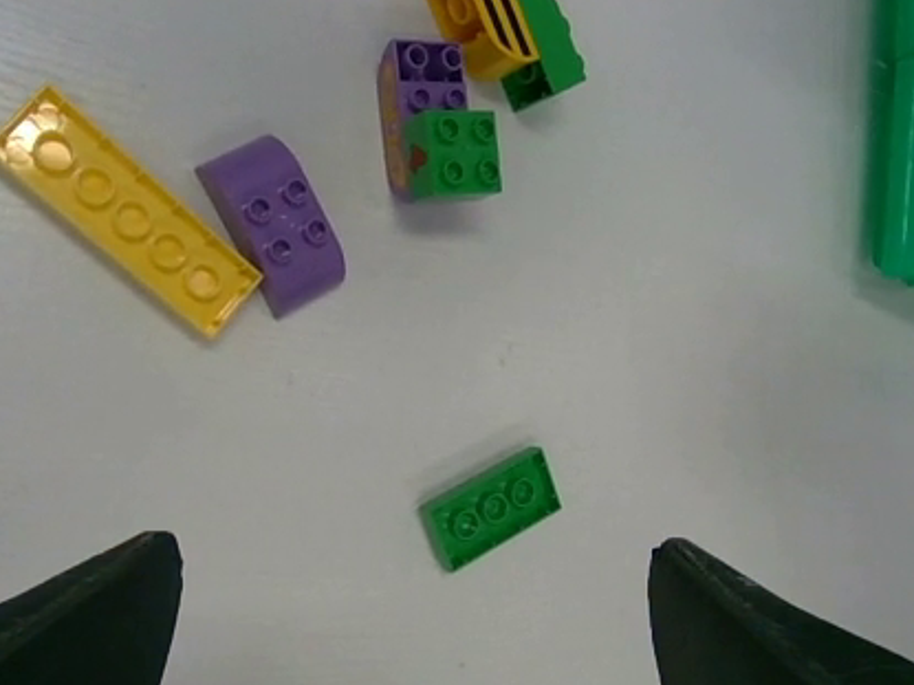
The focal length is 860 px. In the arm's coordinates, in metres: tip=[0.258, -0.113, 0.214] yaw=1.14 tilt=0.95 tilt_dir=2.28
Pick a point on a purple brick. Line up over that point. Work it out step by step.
Purple brick: pixel (256, 183)
Where the gripper would land: (156, 477)
Offset right in the picture ≈ 0.030 m
Offset up in the picture ≈ 0.106 m
Picture right, in the arm's axes = (cos(yaw), sin(yaw)) = (cos(1.14), sin(1.14)) = (0.418, 0.909)
Picture up, in the arm's axes = (-sin(yaw), cos(yaw)) = (-0.909, 0.418)
Move = offset right * picture right + offset up * picture up = 0.030 * (0.418, 0.909) + 0.106 * (-0.909, 0.418) = (-0.084, 0.072) m
Target = tip + move = (0.258, -0.113) + (-0.084, 0.072) = (0.174, -0.041) m
Distance to move = sqrt((-0.084)^2 + 0.072^2) = 0.111 m
Lined up before moving (within 0.02 m)? 0.111 >= 0.02, so no
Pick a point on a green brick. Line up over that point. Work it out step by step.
Green brick: pixel (505, 498)
Where the gripper would land: (156, 477)
Offset right in the picture ≈ 0.146 m
Offset up in the picture ≈ -0.014 m
Picture right, in the arm's axes = (cos(yaw), sin(yaw)) = (cos(1.14), sin(1.14)) = (0.418, 0.909)
Picture up, in the arm's axes = (-sin(yaw), cos(yaw)) = (-0.909, 0.418)
Move = offset right * picture right + offset up * picture up = 0.146 * (0.418, 0.909) + (-0.014) * (-0.909, 0.418) = (0.074, 0.127) m
Target = tip + move = (0.258, -0.113) + (0.074, 0.127) = (0.332, 0.014) m
Distance to move = sqrt(0.074^2 + 0.127^2) = 0.147 m
Lined up before moving (within 0.02 m)? 0.147 >= 0.02, so no
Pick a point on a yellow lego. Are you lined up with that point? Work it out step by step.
Yellow lego: pixel (49, 146)
Where the gripper would land: (156, 477)
Offset right in the picture ≈ -0.037 m
Offset up in the picture ≈ 0.112 m
Picture right, in the arm's axes = (cos(yaw), sin(yaw)) = (cos(1.14), sin(1.14)) = (0.418, 0.909)
Picture up, in the arm's axes = (-sin(yaw), cos(yaw)) = (-0.909, 0.418)
Move = offset right * picture right + offset up * picture up = -0.037 * (0.418, 0.909) + 0.112 * (-0.909, 0.418) = (-0.117, 0.013) m
Target = tip + move = (0.258, -0.113) + (-0.117, 0.013) = (0.141, -0.100) m
Distance to move = sqrt((-0.117)^2 + 0.013^2) = 0.118 m
Lined up (within 0.02 m)? 0.118 >= 0.02, so no
